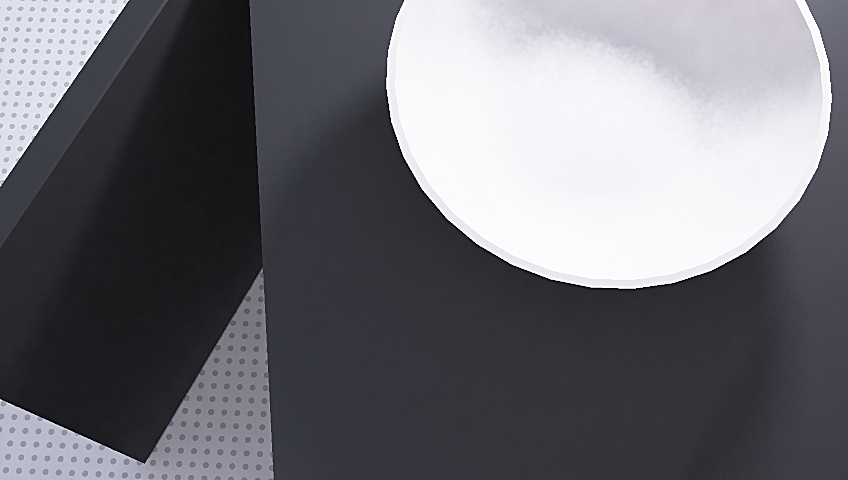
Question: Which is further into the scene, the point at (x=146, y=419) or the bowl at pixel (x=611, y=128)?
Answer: Farther: the point at (x=146, y=419)

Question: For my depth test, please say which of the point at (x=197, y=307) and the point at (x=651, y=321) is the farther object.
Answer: Probably the point at (x=197, y=307).

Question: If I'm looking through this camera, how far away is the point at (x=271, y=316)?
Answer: Somewhere near 39.6 cm.

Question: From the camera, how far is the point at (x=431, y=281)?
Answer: 39.9 cm from the camera.

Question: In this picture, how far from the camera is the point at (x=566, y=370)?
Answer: The point at (x=566, y=370) sits about 38.9 cm away.

